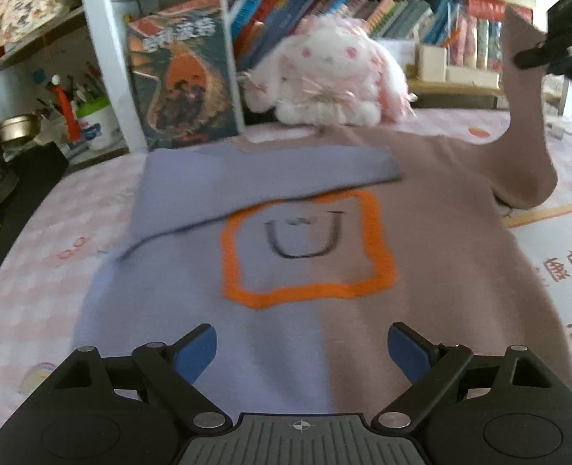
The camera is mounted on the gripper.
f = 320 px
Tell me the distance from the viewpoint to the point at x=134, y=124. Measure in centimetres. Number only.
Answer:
47.8
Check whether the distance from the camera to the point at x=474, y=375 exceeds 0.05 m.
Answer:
Yep.
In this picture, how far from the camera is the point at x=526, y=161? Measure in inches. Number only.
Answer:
9.9
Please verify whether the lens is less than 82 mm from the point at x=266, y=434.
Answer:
Yep.
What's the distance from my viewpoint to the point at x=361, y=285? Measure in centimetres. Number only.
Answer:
22.3
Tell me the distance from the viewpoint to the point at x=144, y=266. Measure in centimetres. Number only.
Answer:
26.5
